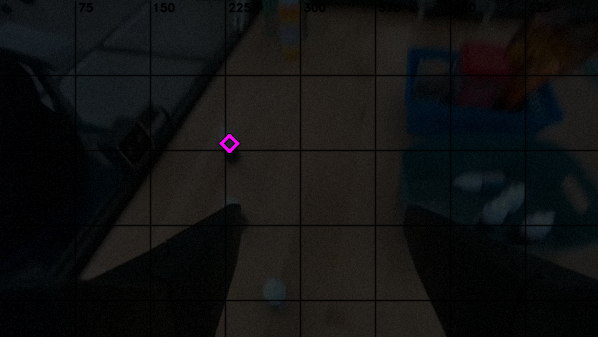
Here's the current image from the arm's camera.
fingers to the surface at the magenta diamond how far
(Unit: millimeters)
around 249 millimeters
